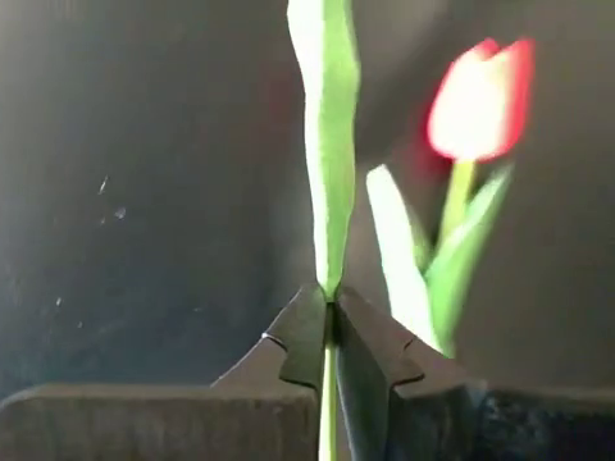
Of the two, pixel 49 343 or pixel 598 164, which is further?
pixel 598 164

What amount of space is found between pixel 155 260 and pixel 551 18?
0.719 feet

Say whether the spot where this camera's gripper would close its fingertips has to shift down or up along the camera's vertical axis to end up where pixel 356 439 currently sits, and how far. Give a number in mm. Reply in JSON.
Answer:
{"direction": "down", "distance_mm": 20}

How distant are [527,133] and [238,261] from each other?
0.478 ft

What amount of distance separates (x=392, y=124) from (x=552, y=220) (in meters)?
0.086

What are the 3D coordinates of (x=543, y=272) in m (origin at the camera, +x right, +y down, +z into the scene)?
(0.106, 0.019, 0.190)

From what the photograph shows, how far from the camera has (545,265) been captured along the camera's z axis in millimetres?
190

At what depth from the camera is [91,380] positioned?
0.165 m

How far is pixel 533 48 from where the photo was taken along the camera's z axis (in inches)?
7.98

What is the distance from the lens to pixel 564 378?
18.5cm

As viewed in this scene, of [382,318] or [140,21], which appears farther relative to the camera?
[140,21]

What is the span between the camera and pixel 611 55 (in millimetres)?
207

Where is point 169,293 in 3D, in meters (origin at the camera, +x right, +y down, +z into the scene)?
(-0.058, 0.027, 0.172)

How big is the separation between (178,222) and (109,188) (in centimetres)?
3.3

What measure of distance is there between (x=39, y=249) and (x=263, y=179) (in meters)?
0.098

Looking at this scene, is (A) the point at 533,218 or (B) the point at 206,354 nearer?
(B) the point at 206,354

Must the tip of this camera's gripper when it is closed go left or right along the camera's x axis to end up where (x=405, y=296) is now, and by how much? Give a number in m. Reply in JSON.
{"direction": "right", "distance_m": 0.036}

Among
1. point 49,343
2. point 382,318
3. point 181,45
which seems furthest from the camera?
point 181,45

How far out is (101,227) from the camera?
0.172 metres

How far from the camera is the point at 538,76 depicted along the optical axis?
201 millimetres

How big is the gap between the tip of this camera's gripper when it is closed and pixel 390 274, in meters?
0.077

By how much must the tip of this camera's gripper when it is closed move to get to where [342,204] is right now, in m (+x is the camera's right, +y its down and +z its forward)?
(0.003, -0.027, 0.003)

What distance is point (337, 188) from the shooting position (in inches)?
4.45

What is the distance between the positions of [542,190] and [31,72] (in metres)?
0.235

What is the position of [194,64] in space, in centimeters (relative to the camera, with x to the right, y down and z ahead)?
(-5.1, -7.4, 18.4)

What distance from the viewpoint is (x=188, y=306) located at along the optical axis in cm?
17.2

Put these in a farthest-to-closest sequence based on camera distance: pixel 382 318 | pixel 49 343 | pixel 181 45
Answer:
pixel 181 45
pixel 49 343
pixel 382 318
